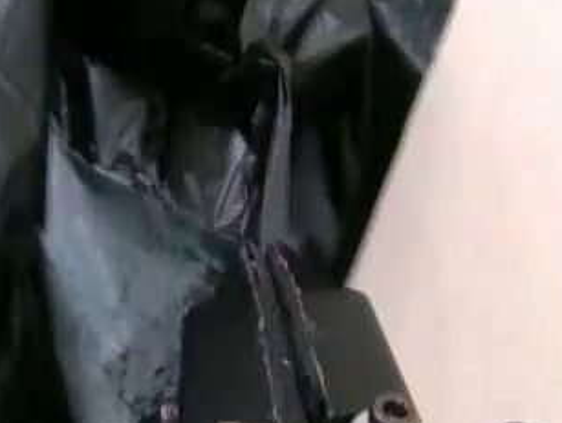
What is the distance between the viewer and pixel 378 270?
28.9 cm

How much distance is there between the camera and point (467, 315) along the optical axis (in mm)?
290

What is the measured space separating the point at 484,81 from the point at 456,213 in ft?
0.156

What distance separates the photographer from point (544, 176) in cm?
29.5

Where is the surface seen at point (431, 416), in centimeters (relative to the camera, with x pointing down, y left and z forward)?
(7.2, -7.0, 28.6)

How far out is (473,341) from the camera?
0.289 metres

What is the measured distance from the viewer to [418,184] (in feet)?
0.960

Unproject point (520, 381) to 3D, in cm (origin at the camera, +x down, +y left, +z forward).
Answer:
(6.0, -11.0, 28.9)

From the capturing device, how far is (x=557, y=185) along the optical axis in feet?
0.969

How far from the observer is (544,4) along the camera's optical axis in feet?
0.982

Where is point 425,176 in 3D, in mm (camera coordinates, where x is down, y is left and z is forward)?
(-12, -67, 293)

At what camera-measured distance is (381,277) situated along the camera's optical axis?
28.9 centimetres

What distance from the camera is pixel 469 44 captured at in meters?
0.297
